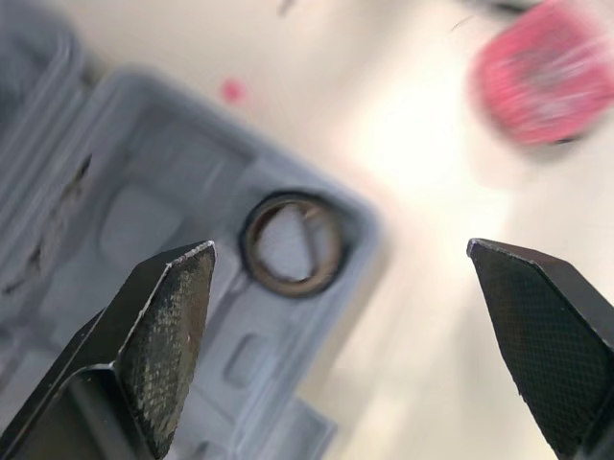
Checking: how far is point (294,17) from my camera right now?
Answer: 164mm.
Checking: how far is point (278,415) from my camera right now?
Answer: 163mm.
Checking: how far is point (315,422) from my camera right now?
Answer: 164mm.
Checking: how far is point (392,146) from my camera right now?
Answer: 172mm.
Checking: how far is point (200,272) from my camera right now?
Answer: 90mm.
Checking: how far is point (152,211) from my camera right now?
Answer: 150mm.
